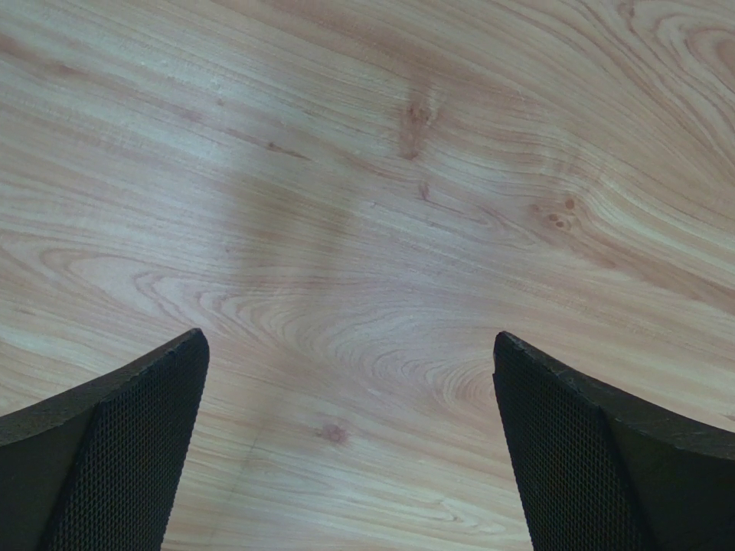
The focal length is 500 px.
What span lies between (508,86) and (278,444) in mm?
221

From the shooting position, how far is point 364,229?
0.811 ft

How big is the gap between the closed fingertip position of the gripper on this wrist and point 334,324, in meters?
0.111

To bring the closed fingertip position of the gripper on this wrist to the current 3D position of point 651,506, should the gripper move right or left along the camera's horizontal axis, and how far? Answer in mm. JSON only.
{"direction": "right", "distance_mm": 46}

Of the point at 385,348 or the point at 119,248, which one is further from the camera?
the point at 385,348

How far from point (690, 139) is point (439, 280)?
0.487 feet

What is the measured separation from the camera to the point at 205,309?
24.6 centimetres

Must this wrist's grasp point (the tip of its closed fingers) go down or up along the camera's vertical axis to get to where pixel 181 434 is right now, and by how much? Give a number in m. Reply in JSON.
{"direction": "down", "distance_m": 0.020}

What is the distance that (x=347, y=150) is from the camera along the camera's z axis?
235mm

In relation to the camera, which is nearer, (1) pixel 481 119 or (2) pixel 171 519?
(1) pixel 481 119

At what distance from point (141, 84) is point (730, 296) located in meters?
0.333

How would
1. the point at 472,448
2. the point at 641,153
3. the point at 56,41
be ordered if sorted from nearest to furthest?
the point at 56,41 < the point at 641,153 < the point at 472,448

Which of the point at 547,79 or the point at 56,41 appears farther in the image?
the point at 547,79

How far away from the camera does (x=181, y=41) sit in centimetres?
21.1

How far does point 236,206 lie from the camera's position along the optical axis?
234 millimetres

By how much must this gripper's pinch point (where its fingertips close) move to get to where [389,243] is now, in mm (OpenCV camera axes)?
(16, -36, 102)

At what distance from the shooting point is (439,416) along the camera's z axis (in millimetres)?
284

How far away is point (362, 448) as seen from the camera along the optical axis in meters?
0.282

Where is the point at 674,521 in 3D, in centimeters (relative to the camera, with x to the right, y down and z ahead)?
(4.1, 3.3, 6.7)

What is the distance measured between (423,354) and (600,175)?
0.131 metres

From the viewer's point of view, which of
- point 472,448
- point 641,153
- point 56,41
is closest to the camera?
point 56,41

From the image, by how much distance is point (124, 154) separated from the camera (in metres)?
0.220

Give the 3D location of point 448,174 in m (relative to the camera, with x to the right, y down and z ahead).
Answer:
(0.040, -0.049, 0.246)

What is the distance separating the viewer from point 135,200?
0.226 metres

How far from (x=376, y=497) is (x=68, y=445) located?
0.248 m

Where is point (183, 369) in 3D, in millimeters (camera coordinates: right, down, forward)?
(-48, 24, 126)

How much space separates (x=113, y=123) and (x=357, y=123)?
109 mm
